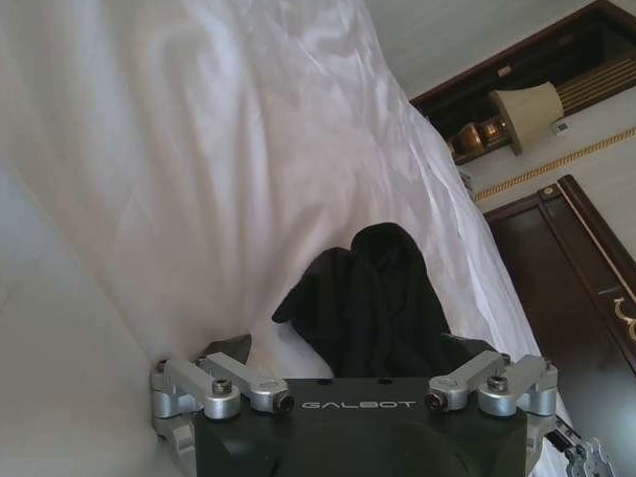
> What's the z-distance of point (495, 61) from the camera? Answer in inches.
It's 135.5 inches away.
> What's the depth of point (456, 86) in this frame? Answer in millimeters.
About 3577 millimeters.
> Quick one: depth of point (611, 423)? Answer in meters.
It's about 1.550 meters away.
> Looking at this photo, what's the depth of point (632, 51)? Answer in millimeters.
Estimated at 2648 millimeters.
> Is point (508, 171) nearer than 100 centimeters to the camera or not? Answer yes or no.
no
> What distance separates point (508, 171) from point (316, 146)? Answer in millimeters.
My estimate is 2623 millimeters.
